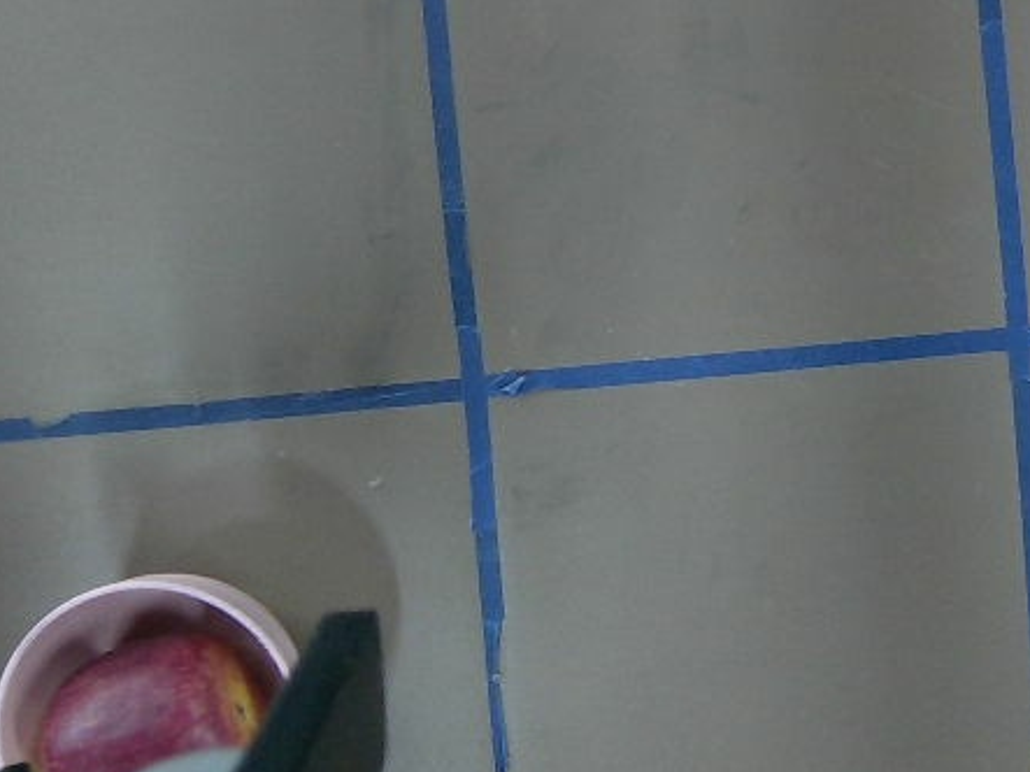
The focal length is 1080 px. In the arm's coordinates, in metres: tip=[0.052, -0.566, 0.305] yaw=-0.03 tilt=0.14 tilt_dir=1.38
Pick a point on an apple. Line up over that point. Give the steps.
Apple: pixel (161, 698)
Spot straight below the gripper: (643, 404)
Gap right in the picture ≈ -0.185 m
Gap up in the picture ≈ -0.101 m
Picture right, in the arm's axes = (cos(yaw), sin(yaw)) = (cos(-0.03), sin(-0.03)) = (1.000, -0.030)
Picture up, in the arm's axes = (-sin(yaw), cos(yaw)) = (0.030, 1.000)
Move = gap right × picture right + gap up × picture up = -0.185 × (1.000, -0.030) + (-0.101) × (0.030, 1.000) = (-0.188, -0.095) m
Target = tip + move = (0.052, -0.566) + (-0.188, -0.095) = (-0.136, -0.661) m
Length of the move = √((-0.188)² + (-0.095)²) = 0.211 m
Lined up before moving (within 0.02 m)? 0.211 ≥ 0.02, so no
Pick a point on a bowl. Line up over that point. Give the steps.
Bowl: pixel (103, 617)
Spot straight below the gripper: (643, 404)
Gap right in the picture ≈ -0.222 m
Gap up in the picture ≈ -0.079 m
Picture right, in the arm's axes = (cos(yaw), sin(yaw)) = (cos(-0.03), sin(-0.03)) = (1.000, -0.030)
Picture up, in the arm's axes = (-sin(yaw), cos(yaw)) = (0.030, 1.000)
Move = gap right × picture right + gap up × picture up = -0.222 × (1.000, -0.030) + (-0.079) × (0.030, 1.000) = (-0.224, -0.072) m
Target = tip + move = (0.052, -0.566) + (-0.224, -0.072) = (-0.172, -0.638) m
Length of the move = √((-0.224)² + (-0.072)²) = 0.235 m
Lined up before moving (within 0.02 m)? 0.235 ≥ 0.02, so no
